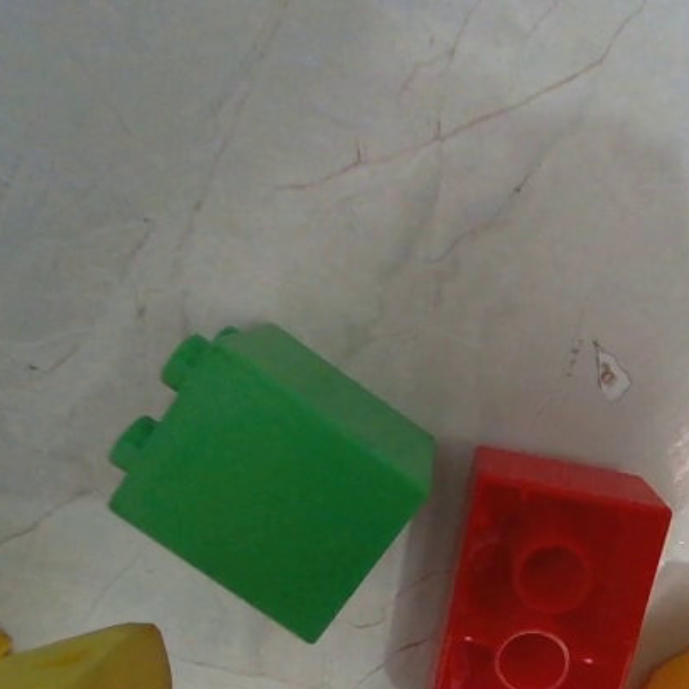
Q1. With x set to the green cube brick at x=272, y=473's center column, would img[:, :x] contain the long red brick at x=542, y=651's center? Return JSON.
A1. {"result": "no"}

Q2. If the green cube brick at x=272, y=473 is going to bump into the long red brick at x=542, y=651 by moving sideways, it has to move which way in the picture, left or right? Return JSON.
A2. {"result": "right"}

